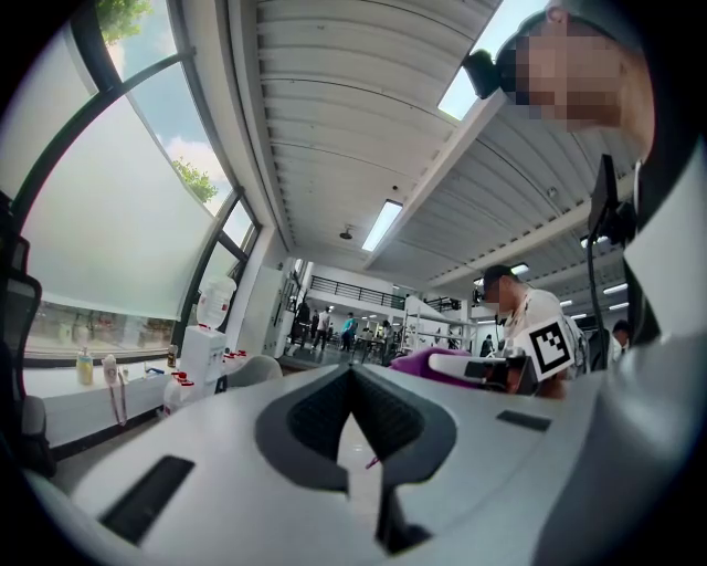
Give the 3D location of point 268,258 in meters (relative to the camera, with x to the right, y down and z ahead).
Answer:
(-1.516, -0.505, 2.869)

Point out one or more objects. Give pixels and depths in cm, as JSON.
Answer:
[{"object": "grey chair", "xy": [255, 371], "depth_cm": 119.5}]

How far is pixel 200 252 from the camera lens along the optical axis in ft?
5.00

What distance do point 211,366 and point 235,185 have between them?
213.4cm

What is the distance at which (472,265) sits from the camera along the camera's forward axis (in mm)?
3069

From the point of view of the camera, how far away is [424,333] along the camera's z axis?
3.62 m

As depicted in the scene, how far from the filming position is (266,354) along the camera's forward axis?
8.283ft

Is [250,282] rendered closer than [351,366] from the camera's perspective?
No

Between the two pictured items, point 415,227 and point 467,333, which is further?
point 467,333

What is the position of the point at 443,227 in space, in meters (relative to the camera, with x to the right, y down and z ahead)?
(1.447, -0.919, 2.351)

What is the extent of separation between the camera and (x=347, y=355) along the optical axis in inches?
173.85

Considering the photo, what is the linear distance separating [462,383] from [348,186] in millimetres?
2331

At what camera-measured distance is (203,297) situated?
1156 mm

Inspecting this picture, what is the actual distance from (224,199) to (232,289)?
125.6 cm

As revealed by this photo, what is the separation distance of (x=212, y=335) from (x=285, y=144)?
6.905ft

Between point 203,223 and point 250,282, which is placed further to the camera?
point 250,282

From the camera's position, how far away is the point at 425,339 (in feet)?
12.45

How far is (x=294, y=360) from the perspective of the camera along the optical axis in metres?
3.43
